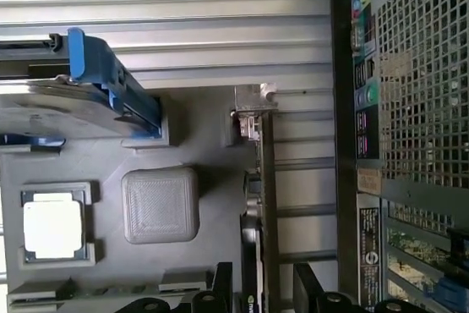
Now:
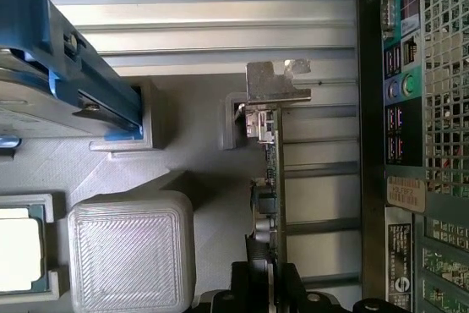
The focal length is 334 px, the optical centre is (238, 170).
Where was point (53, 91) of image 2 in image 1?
[112, 105]
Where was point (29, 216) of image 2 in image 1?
[73, 199]
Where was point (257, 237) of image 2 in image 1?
[248, 212]
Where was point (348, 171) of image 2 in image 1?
[327, 164]
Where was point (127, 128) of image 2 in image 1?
[149, 129]
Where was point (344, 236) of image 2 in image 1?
[324, 218]
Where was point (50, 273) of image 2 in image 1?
[88, 245]
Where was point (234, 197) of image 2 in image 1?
[234, 185]
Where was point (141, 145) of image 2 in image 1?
[161, 143]
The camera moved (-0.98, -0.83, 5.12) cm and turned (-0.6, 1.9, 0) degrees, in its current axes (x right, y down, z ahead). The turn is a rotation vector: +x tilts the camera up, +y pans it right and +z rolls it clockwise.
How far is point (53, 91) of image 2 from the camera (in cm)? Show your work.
In image 1: (112, 105)
Lens distortion: small
With the camera's turn undone = (112, 105) rotated by (0.6, -1.9, 0) degrees = (99, 100)
Disparity in x = 99 - 53 = 46 px
Pixels from centre = 99 - 238 = -139 px
Depth = (focal length * move right - pixels from centre * move ahead) / disparity = (334 * (-0.98) - (-139) * 5.12) / 46 = (-327.32 - (-711.68)) / 46 = 384.36 / 46 = 8.4 cm
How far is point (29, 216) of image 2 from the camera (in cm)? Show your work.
In image 1: (73, 199)
Lens distortion: small
With the camera's turn undone = (73, 199) rotated by (0.6, -1.9, 0) degrees = (59, 196)
Disparity in x = 59 - 29 = 30 px
Pixels from centre = 59 - 238 = -179 px
Depth = (focal length * move right - pixels from centre * move ahead) / disparity = (334 * (-0.98) - (-179) * 5.12) / 30 = (-327.32 - (-916.48)) / 30 = 589.16 / 30 = 19.6 cm
